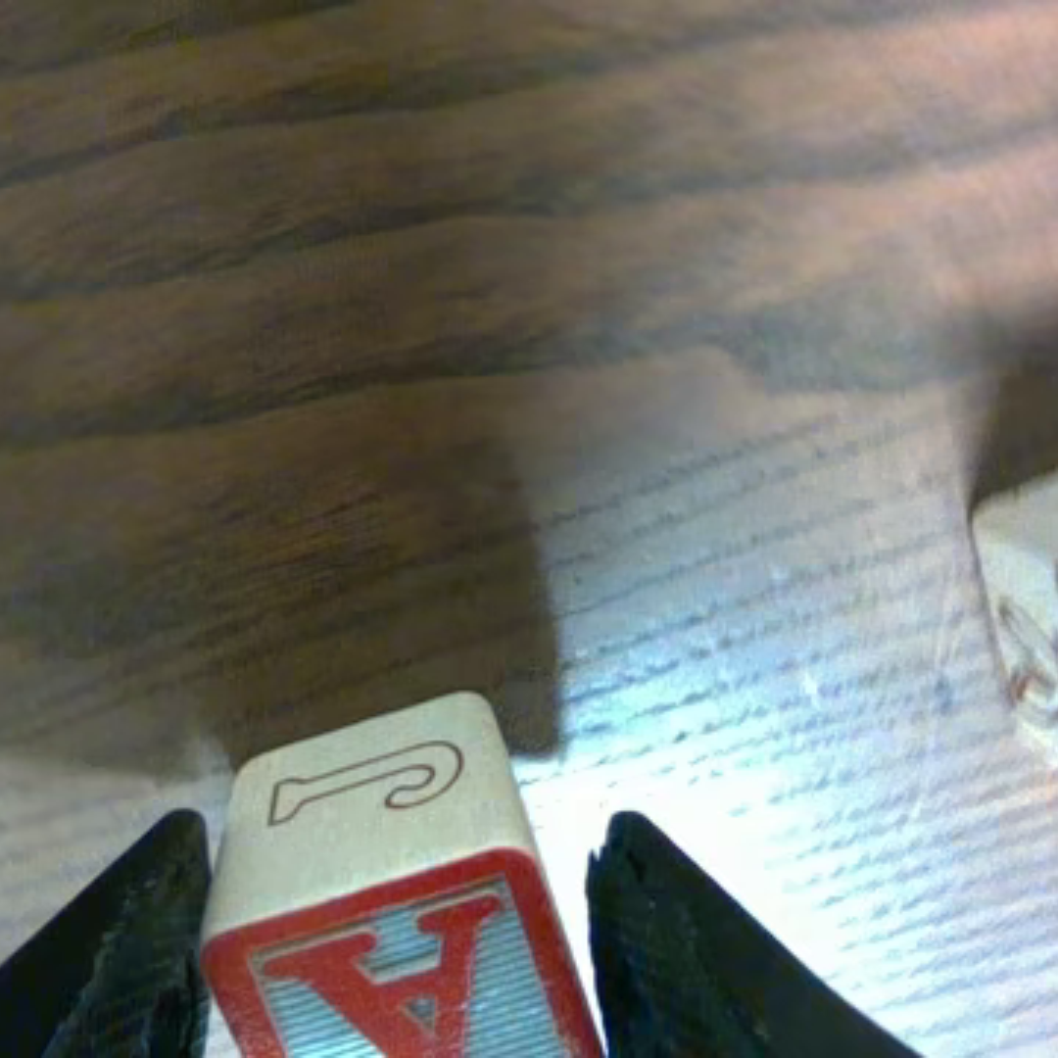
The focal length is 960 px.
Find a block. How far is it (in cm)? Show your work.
Position in the image: (383, 936)
Edge pixels: (206, 974), (540, 870)
Span in pixels = sqrt((540 - 206)**2 + (974 - 870)**2) = 350 px
Real span ~ 2.9 cm
Depth = focal length * real span / span in pixels = 960 * 2.9 / 350 = 8.0 cm
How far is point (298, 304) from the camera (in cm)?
9.4
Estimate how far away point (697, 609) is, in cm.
10.4
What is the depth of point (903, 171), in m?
0.094
